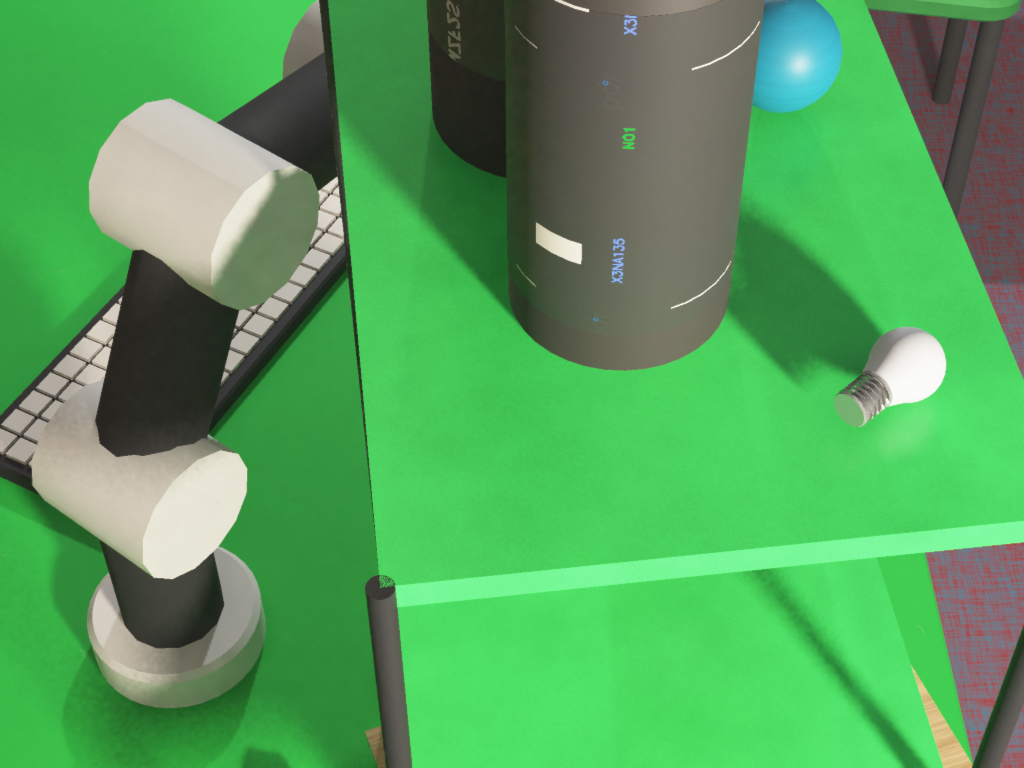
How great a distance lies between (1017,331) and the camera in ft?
7.772

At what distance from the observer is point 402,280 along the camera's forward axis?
0.557m

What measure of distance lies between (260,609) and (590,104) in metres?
0.695

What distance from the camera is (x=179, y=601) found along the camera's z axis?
1.044m

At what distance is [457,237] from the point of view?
57.0 cm

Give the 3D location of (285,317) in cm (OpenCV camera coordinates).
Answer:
(-16.3, -4.8, 128.7)

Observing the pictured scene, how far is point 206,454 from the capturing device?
96.6 cm

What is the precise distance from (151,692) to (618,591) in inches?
18.38

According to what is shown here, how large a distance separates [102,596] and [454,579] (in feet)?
2.189

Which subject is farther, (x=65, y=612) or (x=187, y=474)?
(x=65, y=612)

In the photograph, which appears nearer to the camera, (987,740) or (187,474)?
(987,740)

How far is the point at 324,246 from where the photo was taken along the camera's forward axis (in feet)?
4.368

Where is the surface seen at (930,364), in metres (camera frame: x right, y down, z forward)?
(0.118, -0.006, 0.507)

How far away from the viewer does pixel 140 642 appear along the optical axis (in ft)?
3.536

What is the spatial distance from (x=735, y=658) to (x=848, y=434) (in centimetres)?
18.4

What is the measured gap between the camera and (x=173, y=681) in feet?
3.488

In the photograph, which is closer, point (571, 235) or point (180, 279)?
point (571, 235)
